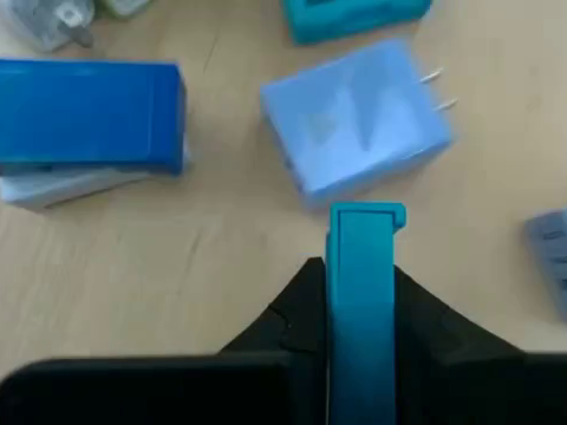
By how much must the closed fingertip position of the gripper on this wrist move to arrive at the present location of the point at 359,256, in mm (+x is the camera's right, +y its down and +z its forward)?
(-3, -8, -27)

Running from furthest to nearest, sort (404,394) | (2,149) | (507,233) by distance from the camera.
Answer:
(507,233), (2,149), (404,394)

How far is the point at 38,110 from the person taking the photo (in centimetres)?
12.3

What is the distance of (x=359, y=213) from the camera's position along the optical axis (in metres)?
0.084

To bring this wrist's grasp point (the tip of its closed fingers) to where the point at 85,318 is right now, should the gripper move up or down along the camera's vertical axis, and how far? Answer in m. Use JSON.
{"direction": "down", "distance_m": 0.019}

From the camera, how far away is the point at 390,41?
0.441ft

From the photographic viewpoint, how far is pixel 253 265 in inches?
5.70

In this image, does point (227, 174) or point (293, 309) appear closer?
point (293, 309)

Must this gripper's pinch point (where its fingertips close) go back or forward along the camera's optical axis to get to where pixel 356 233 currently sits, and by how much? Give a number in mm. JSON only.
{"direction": "back", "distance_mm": 25}

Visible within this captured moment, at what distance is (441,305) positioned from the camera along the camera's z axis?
7.4 centimetres

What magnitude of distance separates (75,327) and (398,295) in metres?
0.116

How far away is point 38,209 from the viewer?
0.146m

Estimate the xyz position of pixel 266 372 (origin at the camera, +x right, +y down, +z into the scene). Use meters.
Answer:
(-0.001, 0.015, 0.035)

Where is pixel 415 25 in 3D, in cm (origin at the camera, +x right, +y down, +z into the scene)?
(5.9, -8.4, 16.6)

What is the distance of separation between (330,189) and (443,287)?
0.199 ft

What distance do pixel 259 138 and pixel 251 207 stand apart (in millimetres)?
28

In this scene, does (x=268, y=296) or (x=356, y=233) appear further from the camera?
(x=268, y=296)

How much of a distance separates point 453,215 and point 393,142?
0.150ft

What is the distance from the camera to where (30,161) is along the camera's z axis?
4.75 inches

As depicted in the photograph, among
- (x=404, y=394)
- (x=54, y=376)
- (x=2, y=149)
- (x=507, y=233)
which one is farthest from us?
(x=507, y=233)

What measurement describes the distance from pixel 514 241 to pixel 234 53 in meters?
0.138

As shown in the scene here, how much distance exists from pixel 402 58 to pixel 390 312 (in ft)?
0.316

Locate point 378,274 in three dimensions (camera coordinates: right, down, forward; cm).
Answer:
(2.0, 1.3, 8.0)

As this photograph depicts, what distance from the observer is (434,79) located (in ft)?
0.528

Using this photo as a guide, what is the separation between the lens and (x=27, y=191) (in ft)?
0.429

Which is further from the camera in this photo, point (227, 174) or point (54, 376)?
point (227, 174)

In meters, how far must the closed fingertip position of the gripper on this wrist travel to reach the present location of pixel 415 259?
0.049
